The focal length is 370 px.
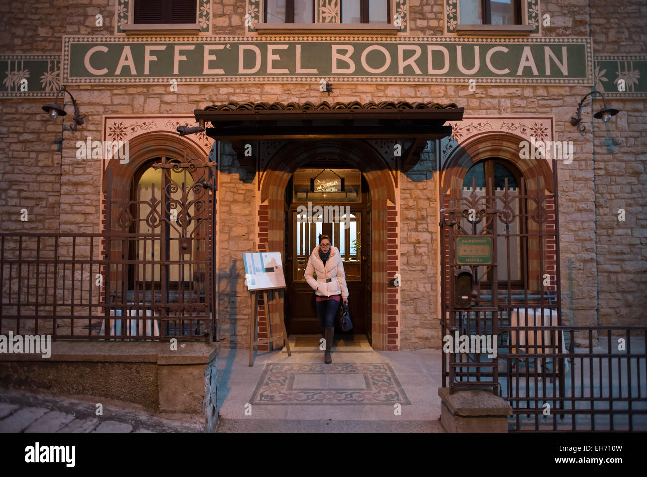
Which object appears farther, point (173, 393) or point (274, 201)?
point (274, 201)

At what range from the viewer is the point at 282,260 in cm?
699

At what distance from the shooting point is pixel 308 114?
5.38 metres

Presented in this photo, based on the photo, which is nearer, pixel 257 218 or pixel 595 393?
pixel 595 393

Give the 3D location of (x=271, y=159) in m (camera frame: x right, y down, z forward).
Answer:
(-0.93, -1.42, 6.74)

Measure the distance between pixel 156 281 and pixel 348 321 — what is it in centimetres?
361

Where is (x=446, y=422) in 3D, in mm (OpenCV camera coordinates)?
(1170, 1751, 3564)

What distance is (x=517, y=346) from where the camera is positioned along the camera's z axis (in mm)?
3703

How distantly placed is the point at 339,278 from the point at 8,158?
21.7ft

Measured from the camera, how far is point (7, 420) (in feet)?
11.2

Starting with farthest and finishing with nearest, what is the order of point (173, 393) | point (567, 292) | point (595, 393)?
point (567, 292) > point (595, 393) > point (173, 393)

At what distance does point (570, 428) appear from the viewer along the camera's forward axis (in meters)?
3.73

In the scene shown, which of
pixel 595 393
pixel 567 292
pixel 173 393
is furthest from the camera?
pixel 567 292

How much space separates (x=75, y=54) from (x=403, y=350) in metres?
7.94

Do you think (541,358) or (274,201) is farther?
(274,201)

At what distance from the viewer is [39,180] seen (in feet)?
23.0

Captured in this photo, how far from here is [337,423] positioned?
3785 millimetres

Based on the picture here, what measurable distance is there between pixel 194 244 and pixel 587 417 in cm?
587

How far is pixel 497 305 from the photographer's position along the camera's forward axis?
3773 millimetres

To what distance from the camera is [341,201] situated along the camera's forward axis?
308 inches

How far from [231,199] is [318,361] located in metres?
3.19

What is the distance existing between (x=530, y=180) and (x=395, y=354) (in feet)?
13.1

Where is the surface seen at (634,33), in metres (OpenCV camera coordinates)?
(5.97, -3.93, 7.17)
